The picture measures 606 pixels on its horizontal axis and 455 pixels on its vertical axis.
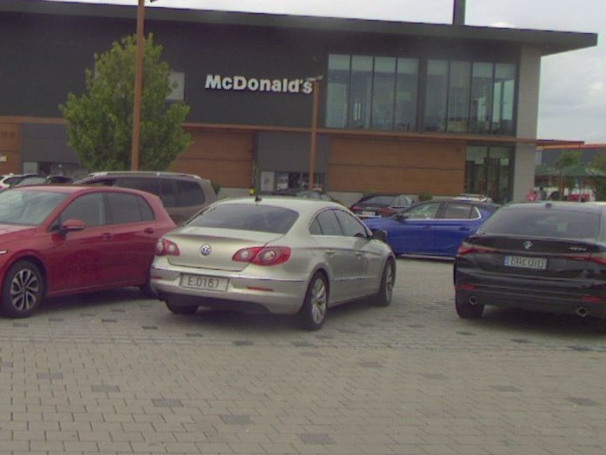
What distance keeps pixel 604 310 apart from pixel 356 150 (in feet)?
118

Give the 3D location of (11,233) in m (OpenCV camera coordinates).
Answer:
(-3.12, 0.08, 8.95)

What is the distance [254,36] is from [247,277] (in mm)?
36040

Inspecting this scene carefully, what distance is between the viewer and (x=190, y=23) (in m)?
42.5

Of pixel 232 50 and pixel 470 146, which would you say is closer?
pixel 232 50

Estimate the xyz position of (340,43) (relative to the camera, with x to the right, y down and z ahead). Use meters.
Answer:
(1.78, -8.97, 45.11)

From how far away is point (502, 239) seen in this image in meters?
10.5

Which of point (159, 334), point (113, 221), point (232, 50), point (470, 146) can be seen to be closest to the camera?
point (159, 334)

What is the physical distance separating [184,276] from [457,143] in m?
39.6

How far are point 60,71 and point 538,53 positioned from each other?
2480 cm

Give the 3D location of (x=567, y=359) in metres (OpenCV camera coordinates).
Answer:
(2.38, 1.18, 8.94)

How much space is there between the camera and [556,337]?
1004 cm

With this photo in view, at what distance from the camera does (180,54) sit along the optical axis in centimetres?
4240

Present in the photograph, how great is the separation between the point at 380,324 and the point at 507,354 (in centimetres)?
159

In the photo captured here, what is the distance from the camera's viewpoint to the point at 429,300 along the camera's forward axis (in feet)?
41.3

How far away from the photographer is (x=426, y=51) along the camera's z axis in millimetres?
46575

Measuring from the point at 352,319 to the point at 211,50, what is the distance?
113 ft

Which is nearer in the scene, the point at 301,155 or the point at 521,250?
the point at 521,250

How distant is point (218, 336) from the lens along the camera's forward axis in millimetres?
8653

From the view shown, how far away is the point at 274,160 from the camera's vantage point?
4317cm

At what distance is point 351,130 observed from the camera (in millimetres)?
45554

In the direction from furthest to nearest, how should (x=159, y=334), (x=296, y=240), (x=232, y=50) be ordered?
(x=232, y=50) > (x=296, y=240) > (x=159, y=334)
